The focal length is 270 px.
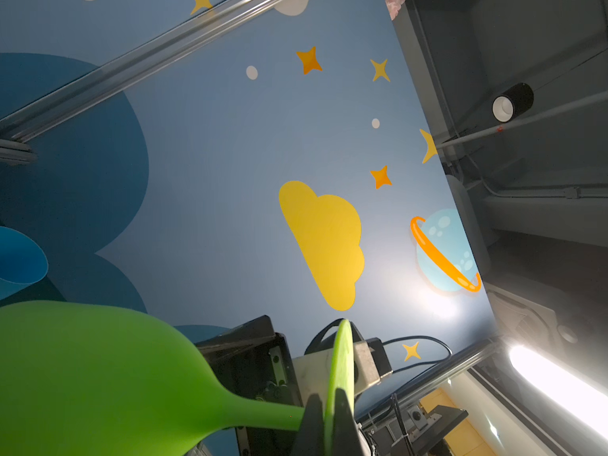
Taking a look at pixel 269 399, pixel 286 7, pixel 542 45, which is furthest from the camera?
pixel 542 45

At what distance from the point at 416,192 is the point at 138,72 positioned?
0.682 m

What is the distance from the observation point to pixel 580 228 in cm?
182.6

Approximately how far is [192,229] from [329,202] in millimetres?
340

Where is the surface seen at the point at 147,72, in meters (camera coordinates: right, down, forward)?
(-0.323, -0.299, 0.615)

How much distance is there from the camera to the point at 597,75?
1.925 meters

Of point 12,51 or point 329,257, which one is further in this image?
point 329,257

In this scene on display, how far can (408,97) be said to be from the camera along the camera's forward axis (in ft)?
2.214

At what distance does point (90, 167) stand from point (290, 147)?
1.436ft

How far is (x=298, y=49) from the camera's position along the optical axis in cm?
64.1

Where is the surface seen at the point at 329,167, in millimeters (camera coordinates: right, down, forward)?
(68, -136, 680)

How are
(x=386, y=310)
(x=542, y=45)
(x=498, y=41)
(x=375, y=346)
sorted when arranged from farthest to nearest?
(x=498, y=41), (x=542, y=45), (x=386, y=310), (x=375, y=346)

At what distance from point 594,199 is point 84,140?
2775 mm

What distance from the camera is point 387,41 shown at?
25.76 inches

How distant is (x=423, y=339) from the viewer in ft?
2.512

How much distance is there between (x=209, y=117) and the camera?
645mm

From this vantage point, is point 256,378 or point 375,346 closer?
point 375,346

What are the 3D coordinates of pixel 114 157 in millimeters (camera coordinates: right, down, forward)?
(-413, -142, 641)

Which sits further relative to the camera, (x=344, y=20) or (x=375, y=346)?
(x=344, y=20)

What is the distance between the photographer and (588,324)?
1886mm

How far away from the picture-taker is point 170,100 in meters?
0.635

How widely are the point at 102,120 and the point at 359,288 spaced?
2.298ft

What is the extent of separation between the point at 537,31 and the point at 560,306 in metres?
2.156
